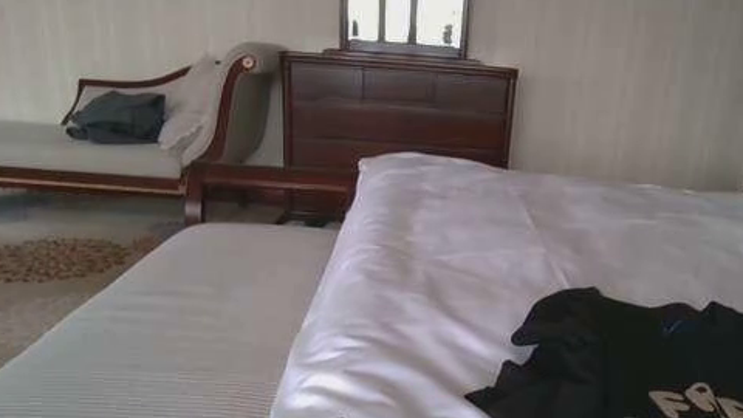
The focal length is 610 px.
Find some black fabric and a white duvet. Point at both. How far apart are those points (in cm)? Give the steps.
Black fabric: pixel (115, 116), depth ≈ 293.3 cm
White duvet: pixel (452, 245), depth ≈ 99.7 cm
Difference across the image ≈ 181.2 cm
Depth difference = 293.3 - 99.7 = 193.6 cm
Straight-line distance = sqrt(difference across the image^2 + depth difference^2) = sqrt(181.2^2 + 193.6^2) = 265.2 cm
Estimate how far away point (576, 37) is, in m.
3.445
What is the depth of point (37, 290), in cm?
220.7
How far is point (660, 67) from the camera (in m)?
3.526
